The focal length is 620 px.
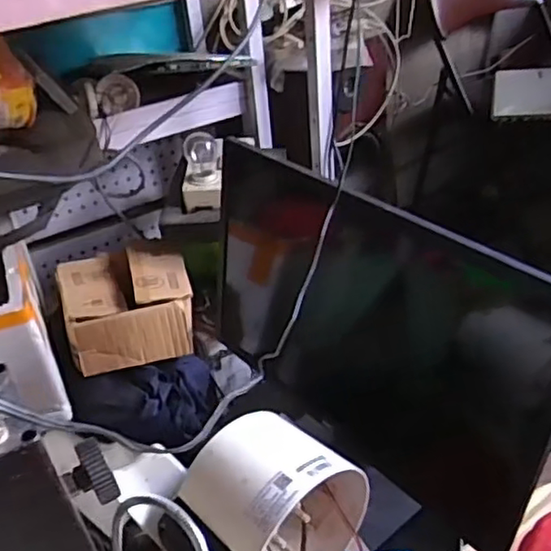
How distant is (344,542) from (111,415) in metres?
0.579

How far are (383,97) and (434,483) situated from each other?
94.8 cm

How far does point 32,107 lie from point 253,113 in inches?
17.30

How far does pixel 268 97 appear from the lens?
129.6cm

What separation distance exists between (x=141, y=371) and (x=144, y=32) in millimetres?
780

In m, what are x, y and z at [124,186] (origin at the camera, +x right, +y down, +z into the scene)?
(-0.342, -0.196, 1.459)

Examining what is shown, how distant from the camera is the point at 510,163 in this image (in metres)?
1.840

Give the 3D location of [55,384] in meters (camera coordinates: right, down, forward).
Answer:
(-0.335, 0.170, 0.953)

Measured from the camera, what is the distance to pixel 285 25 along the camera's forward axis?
1.311 m

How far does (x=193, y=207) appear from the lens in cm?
112.4

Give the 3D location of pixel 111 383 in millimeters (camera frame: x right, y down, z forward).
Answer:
(-271, 183, 1031)

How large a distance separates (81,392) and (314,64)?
0.668 meters

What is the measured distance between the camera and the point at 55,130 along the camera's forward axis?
105.3cm

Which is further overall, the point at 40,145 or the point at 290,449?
the point at 40,145

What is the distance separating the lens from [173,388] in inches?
41.54

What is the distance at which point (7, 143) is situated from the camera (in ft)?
3.351

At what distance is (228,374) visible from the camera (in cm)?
124.5

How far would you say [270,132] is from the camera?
1.324m

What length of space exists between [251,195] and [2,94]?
0.464 metres
